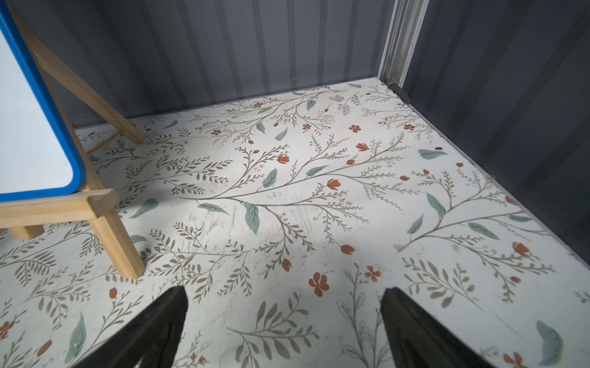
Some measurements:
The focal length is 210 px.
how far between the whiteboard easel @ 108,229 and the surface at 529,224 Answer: 37.6 centimetres
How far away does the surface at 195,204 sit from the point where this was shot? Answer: 24.1 centimetres
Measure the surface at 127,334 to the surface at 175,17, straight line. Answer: 39.0 centimetres
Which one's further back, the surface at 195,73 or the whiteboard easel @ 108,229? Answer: the surface at 195,73
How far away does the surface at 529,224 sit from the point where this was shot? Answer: 19.8 centimetres
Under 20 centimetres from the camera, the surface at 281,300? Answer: yes
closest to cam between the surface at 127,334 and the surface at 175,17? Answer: the surface at 127,334
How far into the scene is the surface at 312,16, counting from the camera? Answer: 34.5 centimetres
